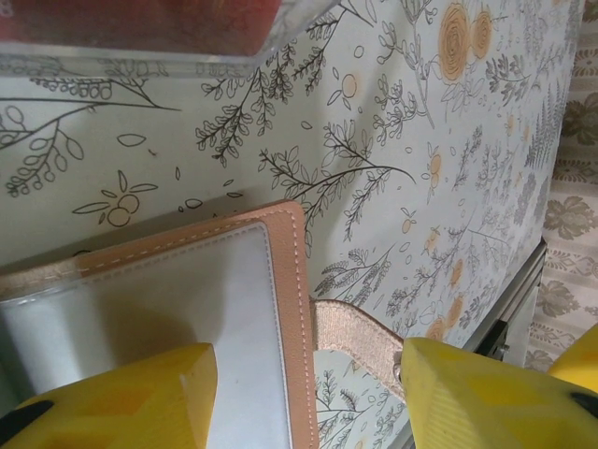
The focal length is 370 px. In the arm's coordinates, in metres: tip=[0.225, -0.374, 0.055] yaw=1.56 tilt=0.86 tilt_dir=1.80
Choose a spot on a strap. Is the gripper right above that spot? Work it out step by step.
Strap: pixel (343, 327)
Where the gripper would land: (253, 328)
Error right in the picture ~ 0.034 m
Error up in the picture ~ -0.012 m
Picture right, in the arm's axes = (cos(yaw), sin(yaw)) = (cos(1.56), sin(1.56)) = (0.011, 1.000)
Picture up, in the arm's axes = (-sin(yaw), cos(yaw)) = (-1.000, 0.011)
Move = error right * picture right + error up * picture up = 0.034 * (0.011, 1.000) + (-0.012) * (-1.000, 0.011) = (0.012, 0.034) m
New position = tip + move = (0.225, -0.374) + (0.012, 0.034) = (0.237, -0.340) m
Length of the move = sqrt(0.012**2 + 0.034**2) = 0.036 m
Lined up (within 0.02 m)? 0.036 >= 0.02, so no
